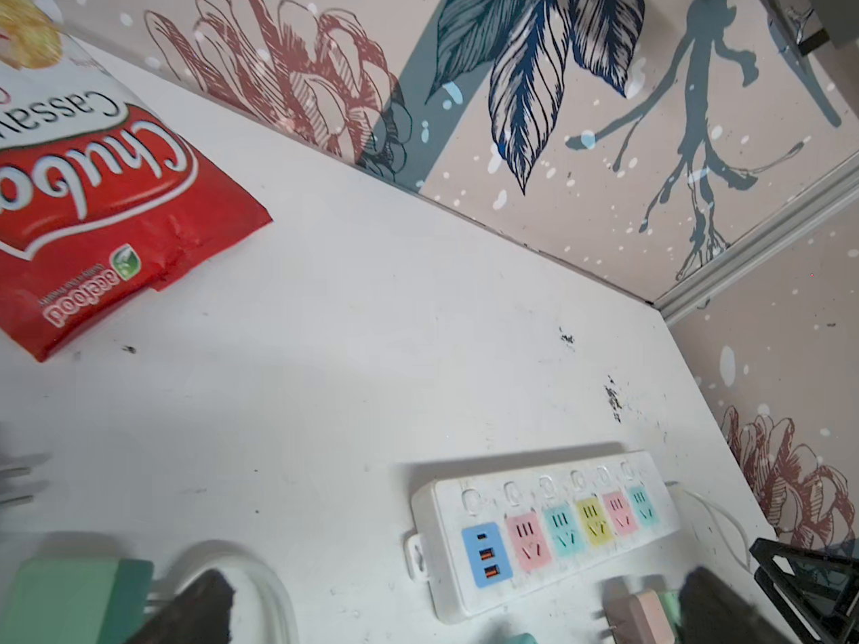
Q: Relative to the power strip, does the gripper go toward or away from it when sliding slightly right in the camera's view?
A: toward
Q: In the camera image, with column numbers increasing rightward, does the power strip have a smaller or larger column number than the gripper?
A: larger
